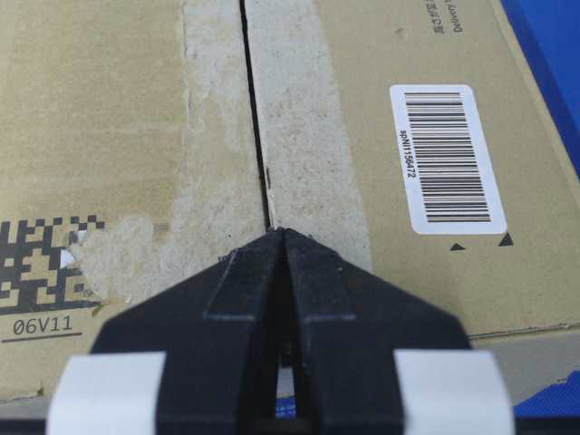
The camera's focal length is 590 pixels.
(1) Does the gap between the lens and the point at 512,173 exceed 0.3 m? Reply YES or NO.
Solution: NO.
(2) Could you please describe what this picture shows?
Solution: The picture shows a close view of a worn brown cardboard surface with a seam down the middle, printed markings and a sticker, resting over something blue, with a dark gripper with pale pads in the foreground.
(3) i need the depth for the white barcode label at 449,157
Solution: About 0.192 m.
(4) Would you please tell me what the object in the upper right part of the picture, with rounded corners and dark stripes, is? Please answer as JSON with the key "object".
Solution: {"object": "white barcode label"}
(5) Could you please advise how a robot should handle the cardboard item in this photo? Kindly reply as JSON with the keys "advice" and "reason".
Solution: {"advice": "Hold it gently and avoid pressing hard or catching the jaws on the seam or the torn areas.", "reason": "Cardboard can dent or tear, and its surface is already damaged along the seam."}
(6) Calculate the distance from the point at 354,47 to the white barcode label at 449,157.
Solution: About 0.057 m.
